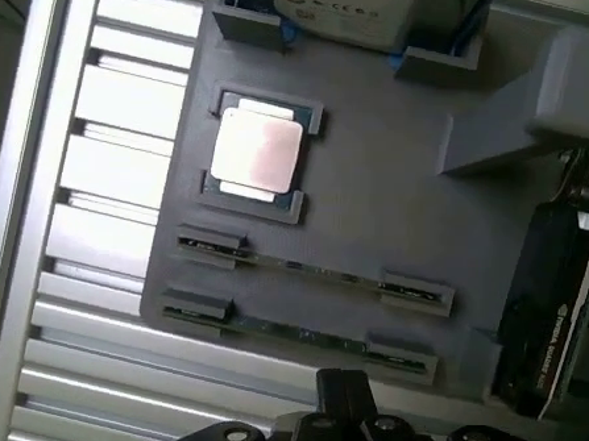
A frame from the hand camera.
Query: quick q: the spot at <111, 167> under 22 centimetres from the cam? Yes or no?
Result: No.
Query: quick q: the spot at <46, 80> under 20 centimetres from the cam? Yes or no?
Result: No.
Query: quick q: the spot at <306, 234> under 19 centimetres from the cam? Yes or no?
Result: No.
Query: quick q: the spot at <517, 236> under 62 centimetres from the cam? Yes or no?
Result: Yes.
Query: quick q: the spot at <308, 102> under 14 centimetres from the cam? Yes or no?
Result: No.
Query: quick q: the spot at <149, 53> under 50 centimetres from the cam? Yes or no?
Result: Yes.
